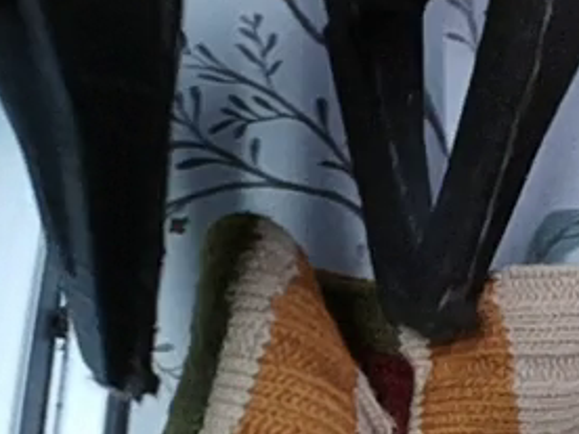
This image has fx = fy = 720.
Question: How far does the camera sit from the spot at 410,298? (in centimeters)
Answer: 11.3

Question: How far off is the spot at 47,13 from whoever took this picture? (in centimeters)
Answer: 6.1

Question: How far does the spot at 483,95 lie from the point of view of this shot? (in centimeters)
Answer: 9.9

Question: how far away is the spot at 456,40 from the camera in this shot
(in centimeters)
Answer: 15.9

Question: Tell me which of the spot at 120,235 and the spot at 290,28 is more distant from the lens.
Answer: spot at 290,28

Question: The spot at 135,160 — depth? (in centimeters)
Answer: 7.2

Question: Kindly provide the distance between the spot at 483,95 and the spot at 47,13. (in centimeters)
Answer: 6.2

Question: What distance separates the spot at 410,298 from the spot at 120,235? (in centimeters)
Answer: 5.2

